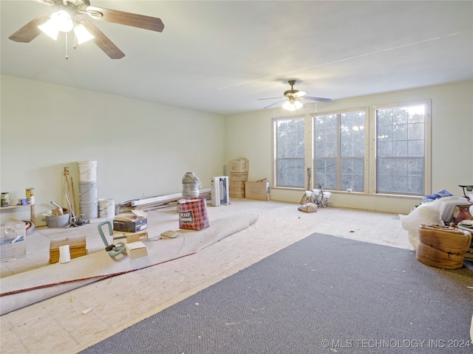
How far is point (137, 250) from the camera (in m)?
2.88
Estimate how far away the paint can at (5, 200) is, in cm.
429.7
